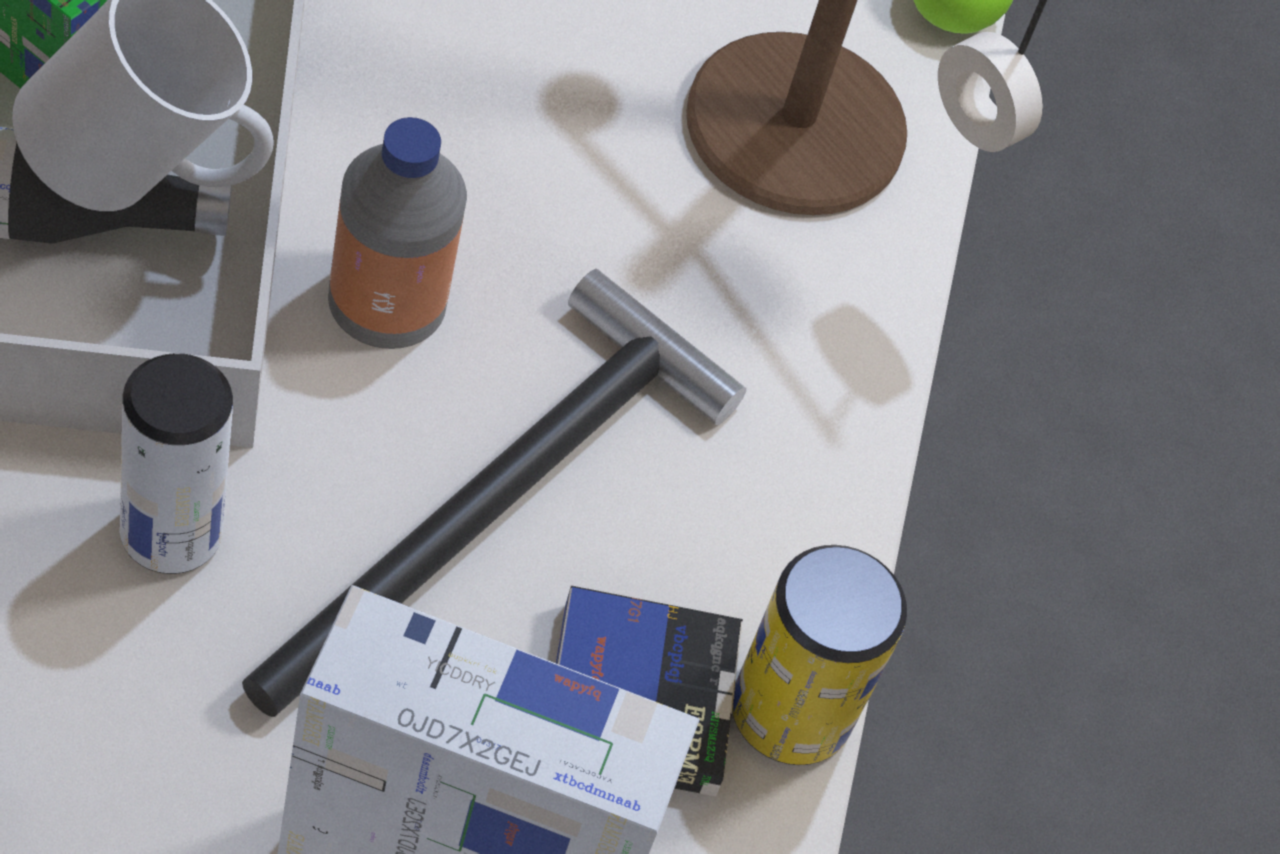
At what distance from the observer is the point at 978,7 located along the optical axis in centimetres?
170.4

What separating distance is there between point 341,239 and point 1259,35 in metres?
1.498

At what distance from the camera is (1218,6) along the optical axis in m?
2.759

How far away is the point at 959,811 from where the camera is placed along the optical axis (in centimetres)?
222.5

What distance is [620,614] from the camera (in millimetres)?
1453

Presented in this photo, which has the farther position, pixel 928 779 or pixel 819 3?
pixel 928 779

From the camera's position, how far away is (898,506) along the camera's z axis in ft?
5.071

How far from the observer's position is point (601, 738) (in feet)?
3.916

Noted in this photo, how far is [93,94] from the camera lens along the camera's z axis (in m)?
1.424

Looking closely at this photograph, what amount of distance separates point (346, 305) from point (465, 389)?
80 millimetres

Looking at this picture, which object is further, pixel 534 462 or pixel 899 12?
pixel 899 12

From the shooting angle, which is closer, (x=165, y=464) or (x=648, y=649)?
(x=165, y=464)

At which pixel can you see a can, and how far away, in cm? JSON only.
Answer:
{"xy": [174, 462], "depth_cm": 135.2}

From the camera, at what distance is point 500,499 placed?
1480mm

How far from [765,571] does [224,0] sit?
0.482 meters

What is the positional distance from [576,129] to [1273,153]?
3.944ft

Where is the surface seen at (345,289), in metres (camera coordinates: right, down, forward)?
(-0.161, -0.075, 1.518)

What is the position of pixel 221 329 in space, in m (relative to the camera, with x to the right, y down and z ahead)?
(-0.230, -0.054, 1.531)
